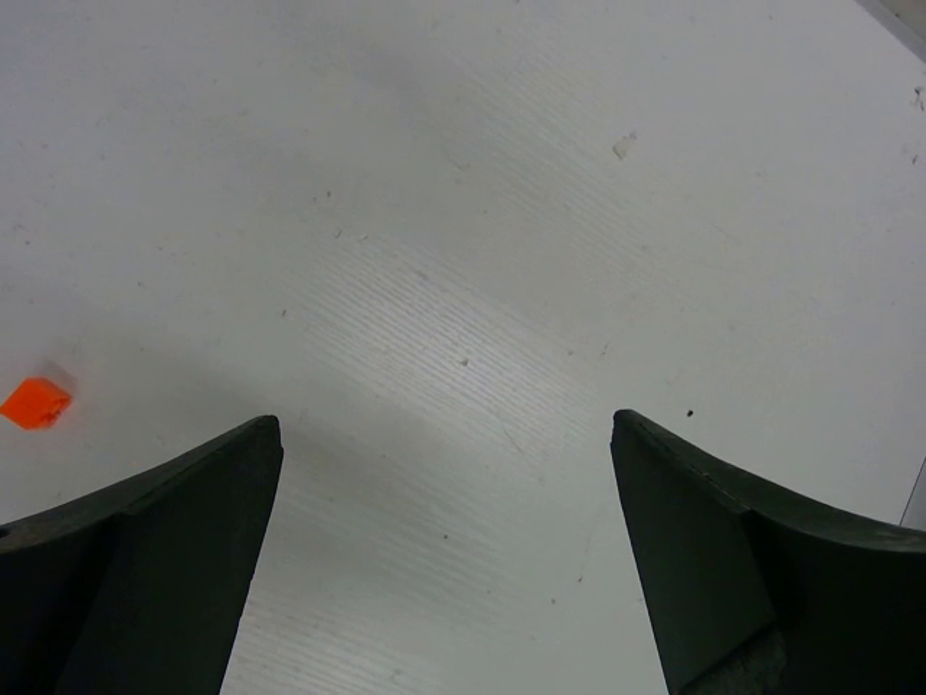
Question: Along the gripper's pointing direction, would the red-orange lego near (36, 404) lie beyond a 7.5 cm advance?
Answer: no

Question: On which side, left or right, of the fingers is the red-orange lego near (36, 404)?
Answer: It's left for the red-orange lego near (36, 404).

